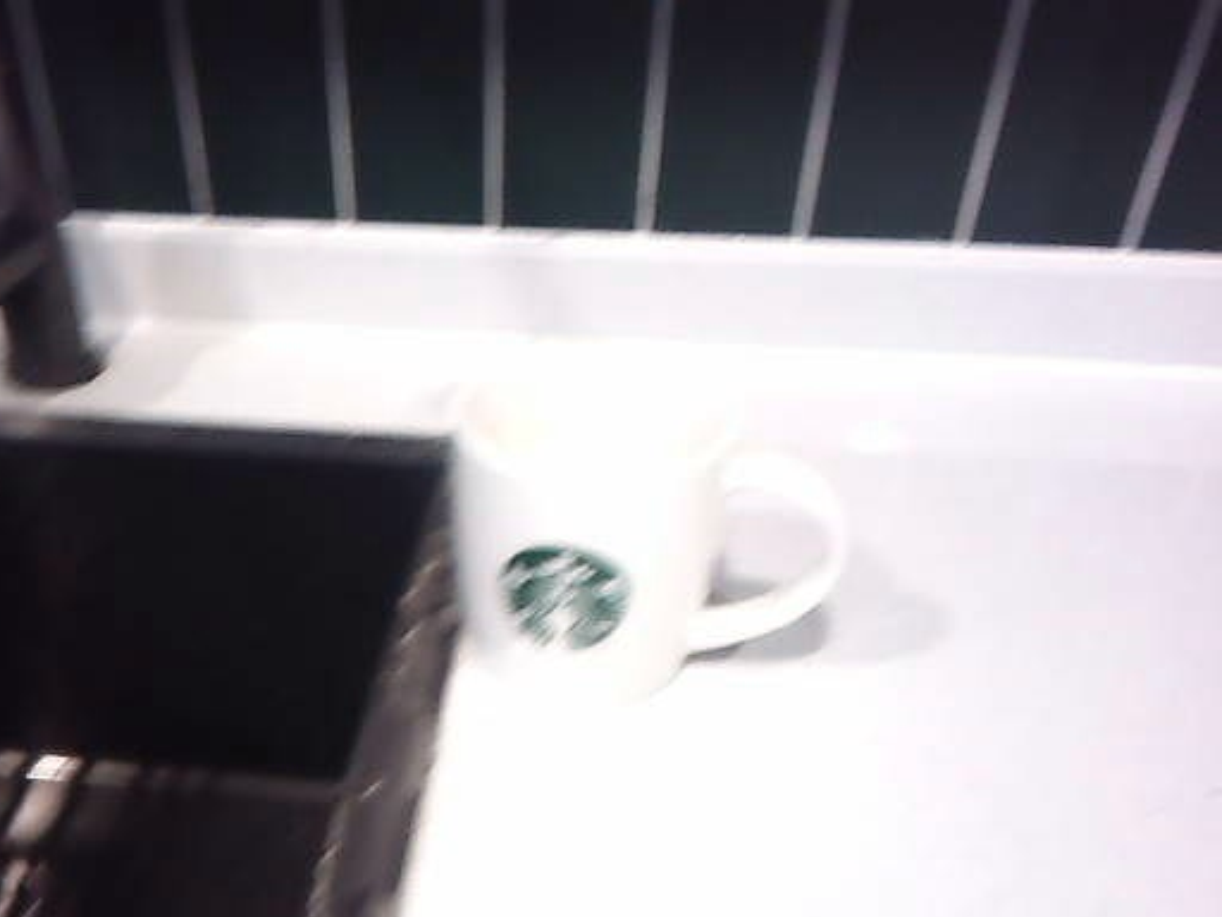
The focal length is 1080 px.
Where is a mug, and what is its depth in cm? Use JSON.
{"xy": [593, 490], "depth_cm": 30.4}
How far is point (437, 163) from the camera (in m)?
0.548
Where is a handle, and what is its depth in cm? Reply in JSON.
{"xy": [762, 471], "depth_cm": 32.9}
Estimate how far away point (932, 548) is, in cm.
42.6
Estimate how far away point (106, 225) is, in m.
0.583
